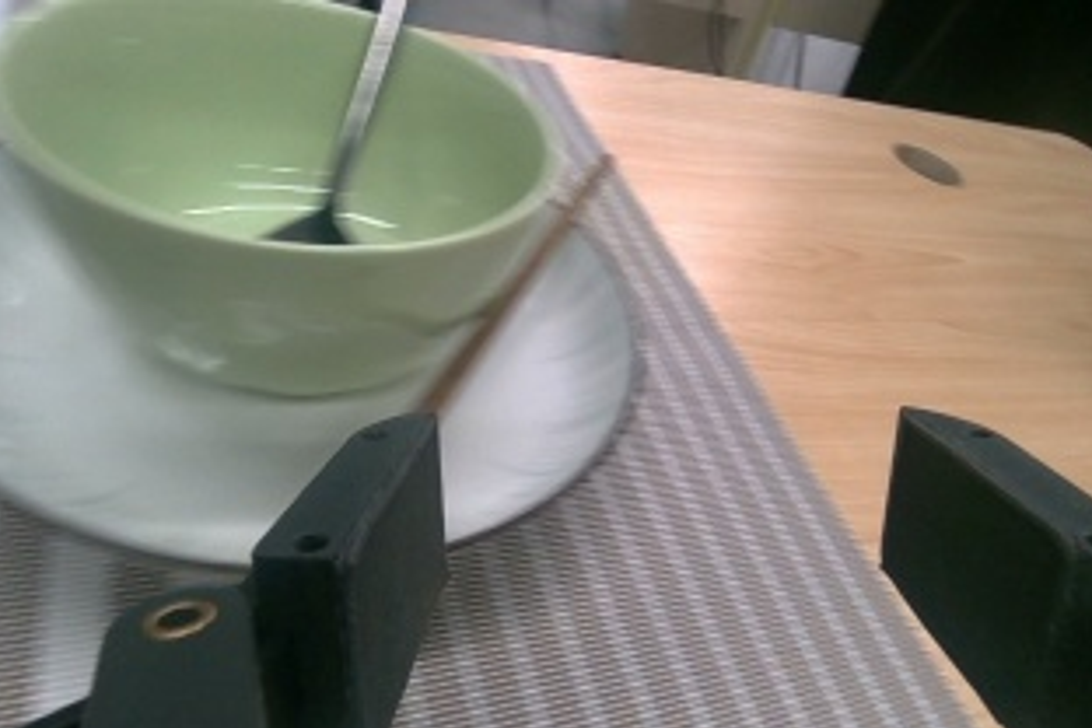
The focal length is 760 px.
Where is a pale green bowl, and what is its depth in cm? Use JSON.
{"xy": [169, 99], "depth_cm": 19.6}
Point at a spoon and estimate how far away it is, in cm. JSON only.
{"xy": [316, 225], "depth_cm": 20.4}
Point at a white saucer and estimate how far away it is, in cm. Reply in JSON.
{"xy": [159, 460], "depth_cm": 17.5}
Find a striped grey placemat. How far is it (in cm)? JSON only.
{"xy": [677, 684], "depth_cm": 18.3}
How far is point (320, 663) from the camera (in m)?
0.07
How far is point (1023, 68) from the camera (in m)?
1.44
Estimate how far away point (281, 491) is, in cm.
17.9
